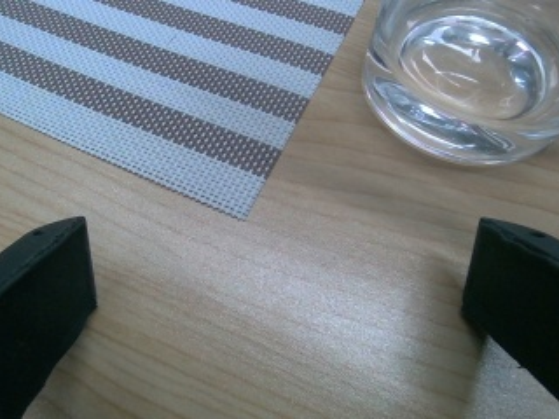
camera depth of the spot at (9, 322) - 2.2 in
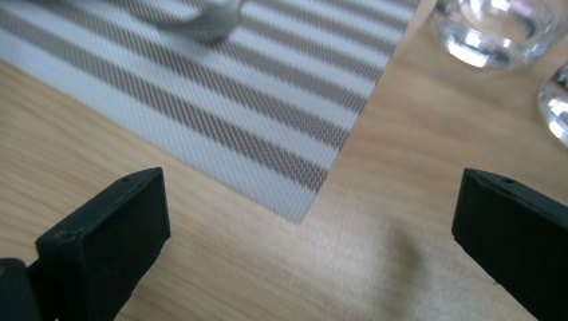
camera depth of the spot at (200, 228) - 4.3 in
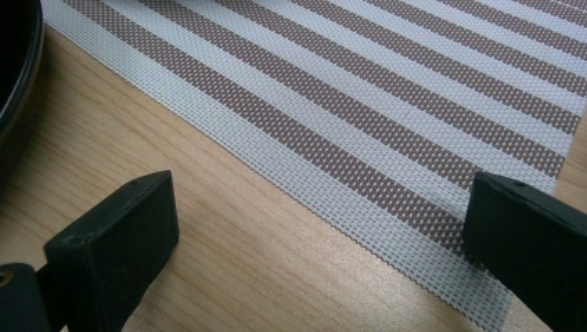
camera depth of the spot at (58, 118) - 4.6 in
